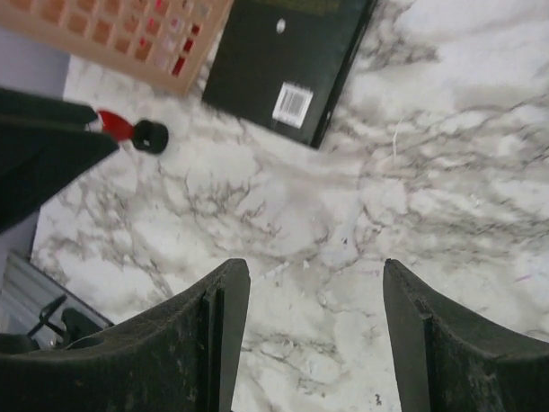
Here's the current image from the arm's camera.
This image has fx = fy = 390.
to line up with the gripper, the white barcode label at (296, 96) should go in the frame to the right.
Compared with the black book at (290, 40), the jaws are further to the right in the image.
